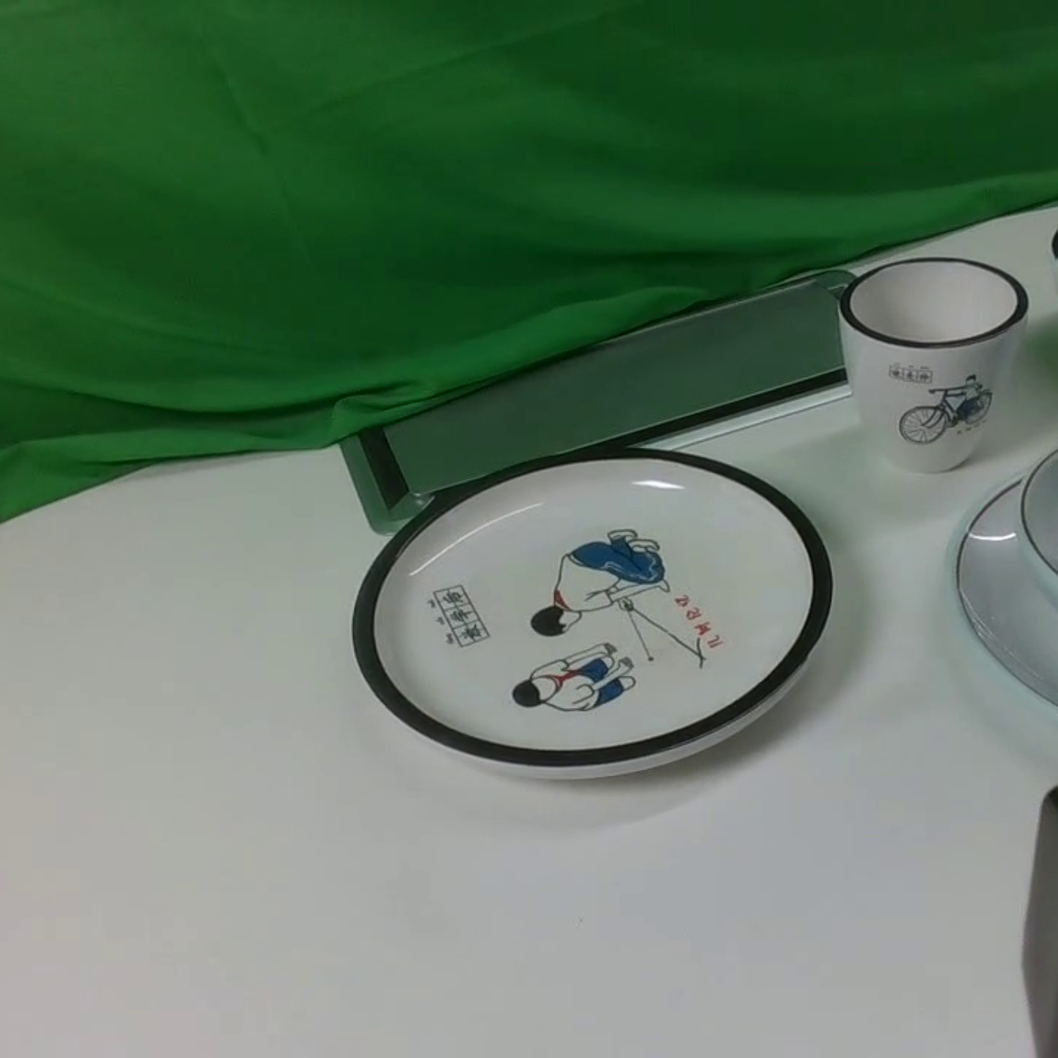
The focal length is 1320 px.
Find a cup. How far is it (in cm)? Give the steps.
Location: (936, 306)
Edge pixels: (934, 257), (934, 470)
Apparent size = 470 - 257 = 213 px
True size ≈ 9.4 cm
Distance = focal length * true size / apparent size = 1320 * 9.4 / 213 = 58.3 cm
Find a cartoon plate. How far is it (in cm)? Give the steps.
Location: (591, 614)
Edge pixels: (356, 647), (831, 583)
Apparent size = sqrt((831 - 356)^2 + (647 - 583)^2) = 479 px
True size ≈ 18.4 cm
Distance = focal length * true size / apparent size = 1320 * 18.4 / 479 = 50.7 cm
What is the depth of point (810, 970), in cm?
40.6
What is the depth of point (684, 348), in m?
0.699
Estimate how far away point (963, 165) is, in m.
0.760
